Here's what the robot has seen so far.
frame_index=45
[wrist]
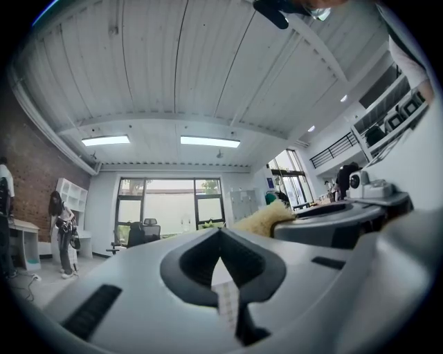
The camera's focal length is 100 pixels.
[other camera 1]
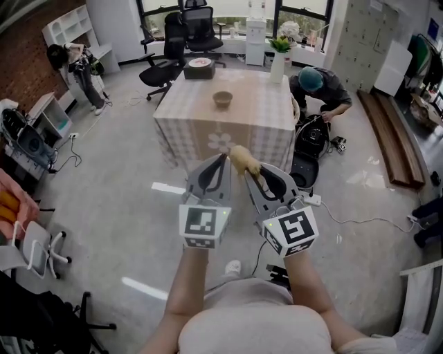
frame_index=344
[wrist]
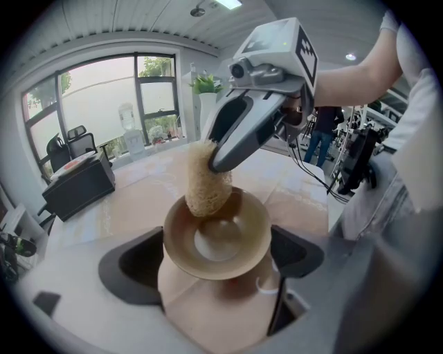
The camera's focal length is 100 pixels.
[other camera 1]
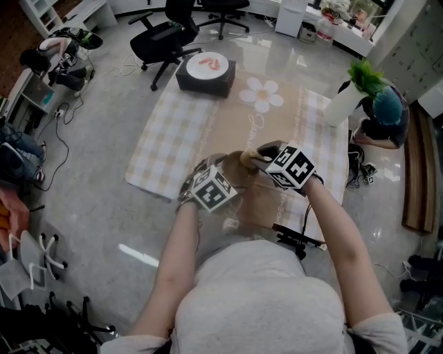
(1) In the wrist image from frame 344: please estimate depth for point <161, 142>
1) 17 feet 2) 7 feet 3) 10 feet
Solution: 2
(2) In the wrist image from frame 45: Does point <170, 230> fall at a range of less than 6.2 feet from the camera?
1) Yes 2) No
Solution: 2
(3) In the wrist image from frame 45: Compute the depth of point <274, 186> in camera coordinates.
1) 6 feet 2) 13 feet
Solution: 2
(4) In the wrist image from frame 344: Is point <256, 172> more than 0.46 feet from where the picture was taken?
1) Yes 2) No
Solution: 1
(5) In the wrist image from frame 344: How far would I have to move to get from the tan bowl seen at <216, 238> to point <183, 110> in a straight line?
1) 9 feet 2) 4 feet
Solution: 1
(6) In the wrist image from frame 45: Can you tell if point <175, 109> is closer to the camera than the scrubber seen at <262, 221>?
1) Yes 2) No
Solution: 2
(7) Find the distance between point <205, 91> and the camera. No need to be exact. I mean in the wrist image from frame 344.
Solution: 1 foot
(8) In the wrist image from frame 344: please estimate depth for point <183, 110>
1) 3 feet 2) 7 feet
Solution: 2
